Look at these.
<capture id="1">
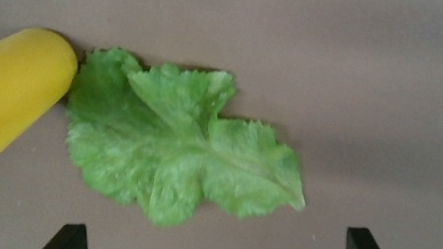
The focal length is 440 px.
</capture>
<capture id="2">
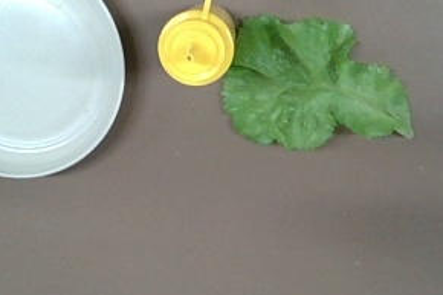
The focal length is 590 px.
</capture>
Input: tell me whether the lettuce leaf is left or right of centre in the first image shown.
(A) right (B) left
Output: B
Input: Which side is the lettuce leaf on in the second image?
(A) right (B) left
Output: A
